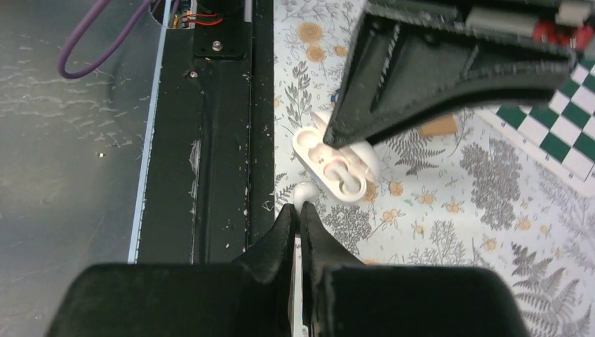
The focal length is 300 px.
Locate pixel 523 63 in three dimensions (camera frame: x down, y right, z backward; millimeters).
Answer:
(-47, 96, -129)

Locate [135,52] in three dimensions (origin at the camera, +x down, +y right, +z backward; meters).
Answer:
(-0.166, -0.230, -0.419)

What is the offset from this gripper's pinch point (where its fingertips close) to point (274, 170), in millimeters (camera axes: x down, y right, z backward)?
(-20, -32, -234)

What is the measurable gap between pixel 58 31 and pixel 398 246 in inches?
21.28

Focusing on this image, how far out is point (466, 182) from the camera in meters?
0.400

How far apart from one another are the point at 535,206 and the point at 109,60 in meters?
0.606

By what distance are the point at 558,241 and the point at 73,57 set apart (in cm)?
68.5

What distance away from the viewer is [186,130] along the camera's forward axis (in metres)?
0.385

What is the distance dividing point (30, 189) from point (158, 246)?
6.54 inches

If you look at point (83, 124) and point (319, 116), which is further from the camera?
point (83, 124)

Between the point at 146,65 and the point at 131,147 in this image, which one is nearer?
the point at 131,147

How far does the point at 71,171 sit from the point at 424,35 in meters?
0.399

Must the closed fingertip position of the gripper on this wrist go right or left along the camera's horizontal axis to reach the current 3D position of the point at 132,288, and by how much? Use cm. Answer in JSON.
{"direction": "left", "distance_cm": 1.7}

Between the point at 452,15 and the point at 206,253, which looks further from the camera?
the point at 206,253

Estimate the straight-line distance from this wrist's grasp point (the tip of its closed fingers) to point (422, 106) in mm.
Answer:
85

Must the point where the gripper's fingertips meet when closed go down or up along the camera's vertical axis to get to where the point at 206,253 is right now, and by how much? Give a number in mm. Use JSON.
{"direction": "down", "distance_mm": 73}

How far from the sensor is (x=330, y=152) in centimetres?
20.3

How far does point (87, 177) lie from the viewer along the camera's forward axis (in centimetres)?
35.7

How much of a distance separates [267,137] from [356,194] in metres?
0.224

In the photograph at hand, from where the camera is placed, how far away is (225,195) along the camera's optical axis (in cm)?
36.6

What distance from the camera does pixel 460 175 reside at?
403 mm

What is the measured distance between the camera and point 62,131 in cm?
37.2

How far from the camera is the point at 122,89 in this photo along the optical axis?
398 millimetres

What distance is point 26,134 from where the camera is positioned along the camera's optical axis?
0.368 m

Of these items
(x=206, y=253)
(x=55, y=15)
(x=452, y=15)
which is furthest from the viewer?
(x=55, y=15)

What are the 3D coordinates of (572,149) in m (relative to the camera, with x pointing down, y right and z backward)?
(-0.033, 0.392, -0.432)

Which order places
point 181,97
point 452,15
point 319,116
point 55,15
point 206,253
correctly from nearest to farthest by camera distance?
point 452,15 < point 319,116 < point 206,253 < point 181,97 < point 55,15
